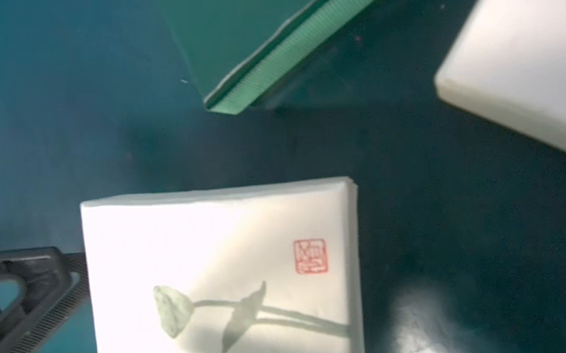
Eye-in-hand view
Operator: Say the depth of point column 409, row 290. In meters, please. Roughly is fine. Digits only.
Robot: 0.12
Operator: If you measured straight from point column 542, row 74 to point column 515, row 323 with a ruler, what would you get in meters? Roughly is fine. Digits only.
Robot: 0.07
Operator: I'm wondering how far point column 49, row 268 is from point column 443, row 258. In meters, please. Roughly is fine. Digits only.
Robot: 0.13
Operator: How far into the scene is point column 440, row 33, counting from the camera in meters? Roughly is fine. Digits only.
Robot: 0.12
Operator: Compare the depth of point column 443, row 258 and point column 294, row 190. Which is farther?
Robot: point column 443, row 258
